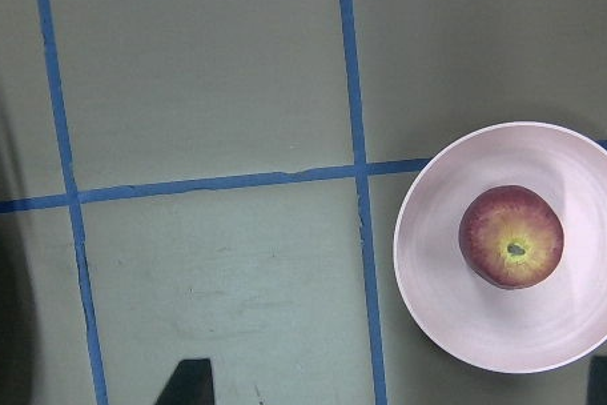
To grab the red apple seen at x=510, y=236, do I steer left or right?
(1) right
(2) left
(1) right
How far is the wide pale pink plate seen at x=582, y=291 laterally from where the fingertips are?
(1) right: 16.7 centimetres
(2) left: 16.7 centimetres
(1) right: 16.7 centimetres
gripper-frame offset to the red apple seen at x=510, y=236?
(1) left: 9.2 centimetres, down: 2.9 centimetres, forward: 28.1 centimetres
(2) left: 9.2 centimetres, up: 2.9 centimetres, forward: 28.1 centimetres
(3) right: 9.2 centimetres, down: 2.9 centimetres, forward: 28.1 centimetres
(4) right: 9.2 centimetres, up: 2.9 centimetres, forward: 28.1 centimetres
(3) right: 9.2 centimetres, down: 2.9 centimetres, forward: 28.1 centimetres
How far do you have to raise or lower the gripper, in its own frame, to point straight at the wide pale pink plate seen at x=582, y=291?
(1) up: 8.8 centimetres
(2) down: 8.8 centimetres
(2) down: 8.8 centimetres
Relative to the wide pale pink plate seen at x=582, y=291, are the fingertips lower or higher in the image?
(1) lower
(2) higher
(1) lower
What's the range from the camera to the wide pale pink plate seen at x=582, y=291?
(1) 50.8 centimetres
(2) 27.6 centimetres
(1) 50.8 centimetres
